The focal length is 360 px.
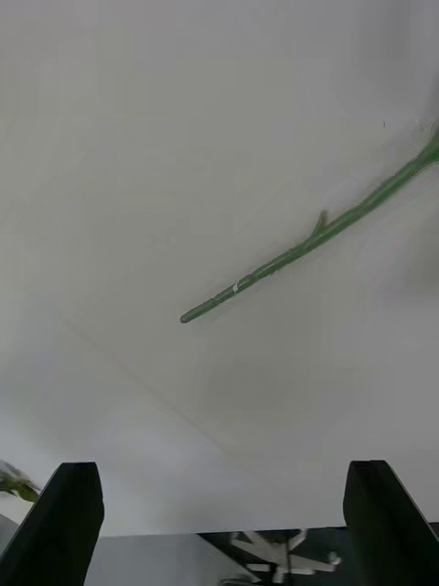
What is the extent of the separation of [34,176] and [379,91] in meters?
0.186

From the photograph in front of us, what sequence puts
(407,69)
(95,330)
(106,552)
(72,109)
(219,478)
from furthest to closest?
(106,552) > (219,478) > (95,330) > (72,109) > (407,69)

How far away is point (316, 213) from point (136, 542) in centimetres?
281.9

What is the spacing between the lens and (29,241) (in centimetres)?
24.7

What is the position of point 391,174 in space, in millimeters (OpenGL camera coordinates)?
(74, 50, -150)

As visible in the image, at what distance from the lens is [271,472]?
0.335 m

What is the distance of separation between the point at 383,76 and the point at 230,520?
477 millimetres

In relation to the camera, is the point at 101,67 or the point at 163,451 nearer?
the point at 101,67

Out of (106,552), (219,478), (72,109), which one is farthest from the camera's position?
(106,552)

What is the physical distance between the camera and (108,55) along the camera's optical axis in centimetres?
15.7

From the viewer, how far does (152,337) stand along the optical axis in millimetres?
268

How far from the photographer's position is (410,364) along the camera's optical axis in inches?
8.16

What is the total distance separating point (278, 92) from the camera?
14.5 cm

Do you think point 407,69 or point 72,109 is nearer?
point 407,69

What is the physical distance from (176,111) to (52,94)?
0.220 feet

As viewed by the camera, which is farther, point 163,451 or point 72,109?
point 163,451

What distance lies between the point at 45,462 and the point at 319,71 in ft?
1.979

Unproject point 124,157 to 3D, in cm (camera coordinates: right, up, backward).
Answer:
(-4.7, 7.1, -18.5)

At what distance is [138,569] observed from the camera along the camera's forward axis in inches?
90.21

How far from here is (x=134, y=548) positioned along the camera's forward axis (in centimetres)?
233.3

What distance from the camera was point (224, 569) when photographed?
106.89 inches

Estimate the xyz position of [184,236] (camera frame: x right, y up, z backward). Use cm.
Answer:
(-1.7, 3.2, -20.3)

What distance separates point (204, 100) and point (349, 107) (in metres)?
0.061
